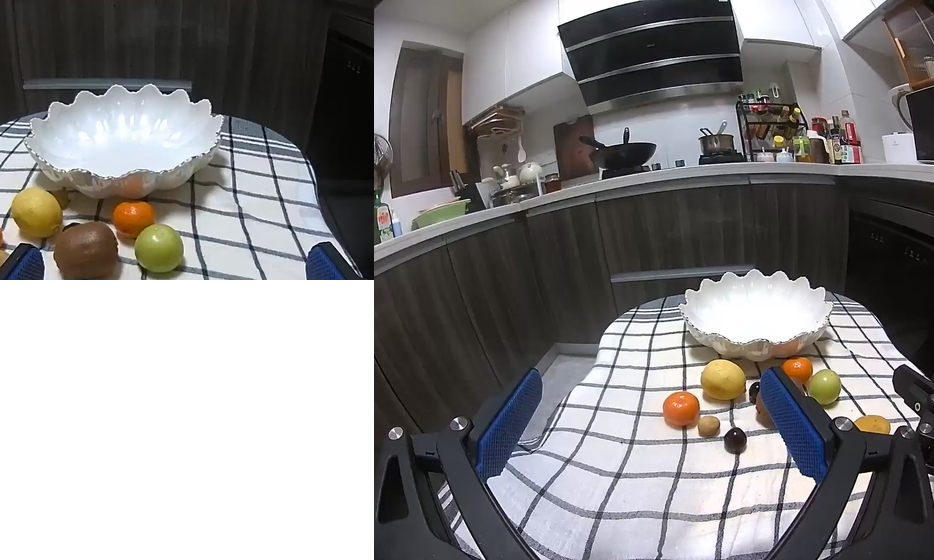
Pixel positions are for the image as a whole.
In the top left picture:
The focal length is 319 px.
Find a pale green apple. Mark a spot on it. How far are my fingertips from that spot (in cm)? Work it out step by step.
Where the fingertips would meet: at (175, 237), depth ≈ 12.9 cm
Pale green apple: at (158, 247), depth ≈ 28.6 cm
Ahead = object depth - fingertip depth = 28.6 - 12.9 = 15.7 cm
Right of the fingertips ≈ -1.4 cm
Down from the fingertips ≈ 5.5 cm
Total distance = √(ahead² + right² + down²) = √(15.7² + (-1.4)² + 5.5²) = 16.7 cm
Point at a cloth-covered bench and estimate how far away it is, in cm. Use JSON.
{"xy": [263, 226], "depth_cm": 35.8}
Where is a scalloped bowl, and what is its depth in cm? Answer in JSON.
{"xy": [124, 138], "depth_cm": 53.9}
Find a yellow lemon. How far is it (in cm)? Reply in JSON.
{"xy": [37, 213], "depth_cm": 31.0}
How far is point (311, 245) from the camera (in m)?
0.33
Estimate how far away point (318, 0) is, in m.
0.83
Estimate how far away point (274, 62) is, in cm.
94.4
